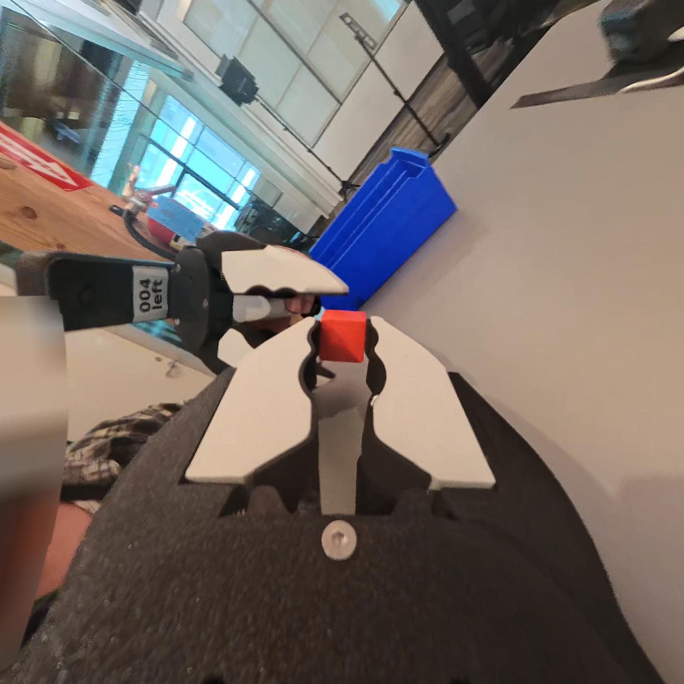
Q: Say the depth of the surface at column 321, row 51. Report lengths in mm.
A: 3834 millimetres
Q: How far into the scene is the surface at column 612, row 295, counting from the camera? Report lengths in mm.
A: 238 millimetres
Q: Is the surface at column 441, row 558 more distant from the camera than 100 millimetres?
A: No
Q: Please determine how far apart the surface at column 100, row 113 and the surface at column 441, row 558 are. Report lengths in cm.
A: 496.9 centimetres
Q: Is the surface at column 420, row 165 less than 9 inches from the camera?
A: No
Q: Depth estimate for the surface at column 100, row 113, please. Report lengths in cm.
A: 325.0 centimetres
